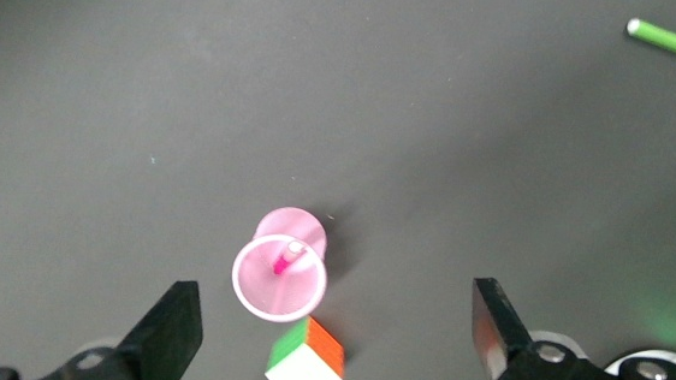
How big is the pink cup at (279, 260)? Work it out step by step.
Actual size ≈ 12.3 cm
Opposite edges: (279, 209), (279, 321)
Apparent size = 321 - 209 = 112 px
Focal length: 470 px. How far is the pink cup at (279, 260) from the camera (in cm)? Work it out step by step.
Distance = focal length × actual size / apparent size = 470 × 12.3 / 112 = 51.6 cm
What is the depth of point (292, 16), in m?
0.51
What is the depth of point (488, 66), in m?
0.52
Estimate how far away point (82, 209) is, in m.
0.53
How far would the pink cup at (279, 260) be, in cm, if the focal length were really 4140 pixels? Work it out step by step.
Distance = focal length × actual size / apparent size = 4140 × 12.3 / 112 = 454.7 cm
